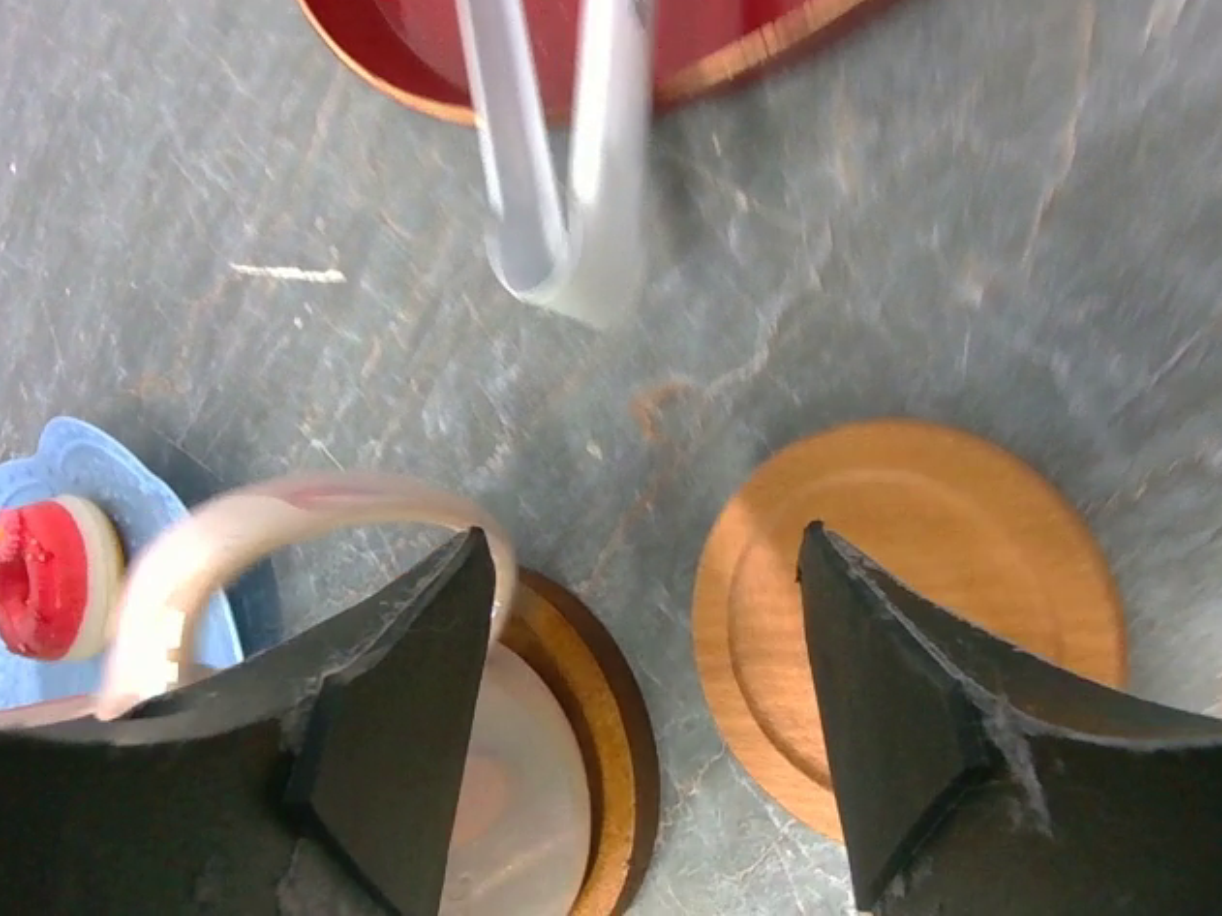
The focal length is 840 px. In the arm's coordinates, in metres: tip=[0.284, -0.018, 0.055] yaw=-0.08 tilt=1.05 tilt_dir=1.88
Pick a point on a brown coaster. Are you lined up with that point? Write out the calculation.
Brown coaster: pixel (916, 490)
Spot straight below the gripper: (761, 537)
Gap right in the picture ≈ 0.035 m
Gap up in the picture ≈ 0.010 m
Picture right, in the arm's axes = (cos(yaw), sin(yaw)) = (cos(-0.08), sin(-0.08)) = (0.997, -0.080)
Picture up, in the arm's axes = (-sin(yaw), cos(yaw)) = (0.080, 0.997)
Move = gap right × picture right + gap up × picture up = 0.035 × (0.997, -0.080) + 0.010 × (0.080, 0.997) = (0.036, 0.007) m
Target = tip + move = (0.284, -0.018) + (0.036, 0.007) = (0.320, -0.011) m
Length of the move = √(0.036² + 0.007²) = 0.037 m
Lined up (within 0.02 m)? 0.037 ≥ 0.02, so no
